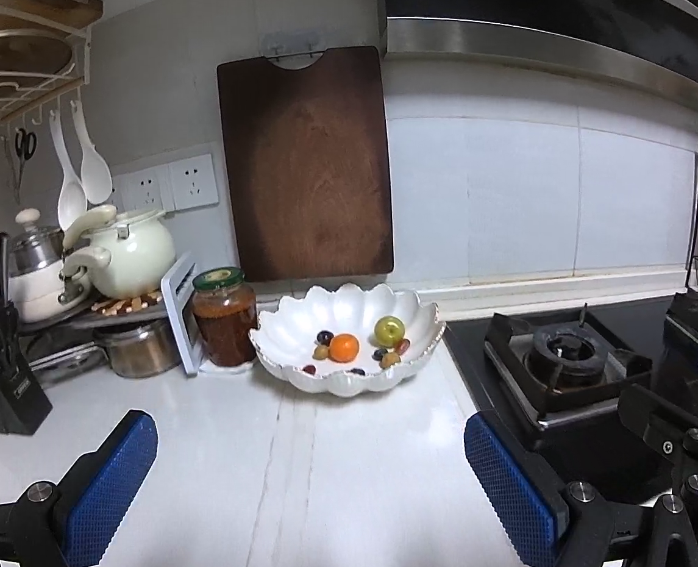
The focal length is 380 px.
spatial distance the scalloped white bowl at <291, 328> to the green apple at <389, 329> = 16.5 cm
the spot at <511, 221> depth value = 66.0 cm
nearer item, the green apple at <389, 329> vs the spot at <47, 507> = The spot at <47, 507>
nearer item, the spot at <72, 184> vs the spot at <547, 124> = The spot at <72, 184>
